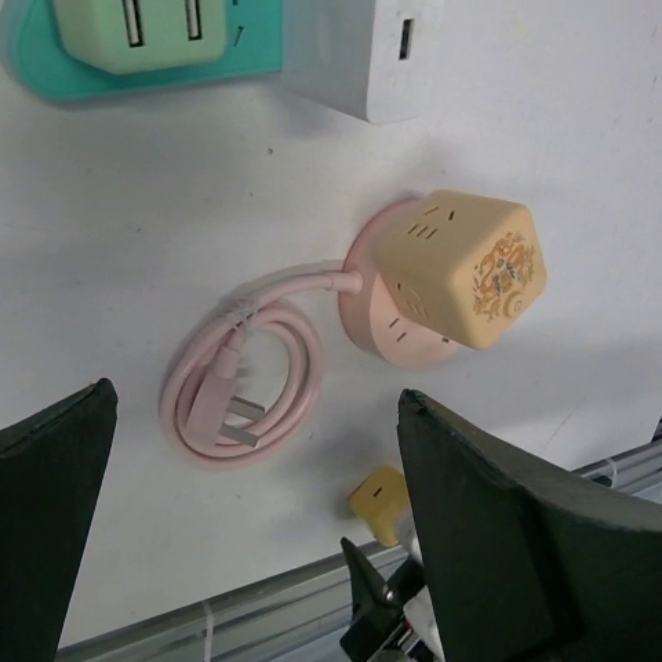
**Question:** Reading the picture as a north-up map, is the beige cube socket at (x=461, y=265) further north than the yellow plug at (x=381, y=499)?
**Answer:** yes

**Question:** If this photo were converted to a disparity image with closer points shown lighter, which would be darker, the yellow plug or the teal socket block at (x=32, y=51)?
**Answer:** the yellow plug

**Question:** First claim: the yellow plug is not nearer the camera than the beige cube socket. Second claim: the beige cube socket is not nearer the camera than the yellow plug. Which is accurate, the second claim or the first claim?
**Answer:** the first claim

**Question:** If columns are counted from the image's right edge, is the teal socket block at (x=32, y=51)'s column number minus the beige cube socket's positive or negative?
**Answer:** positive

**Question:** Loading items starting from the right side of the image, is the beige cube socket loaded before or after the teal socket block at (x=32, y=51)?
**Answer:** before

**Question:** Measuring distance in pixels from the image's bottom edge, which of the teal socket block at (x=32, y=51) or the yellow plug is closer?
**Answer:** the yellow plug

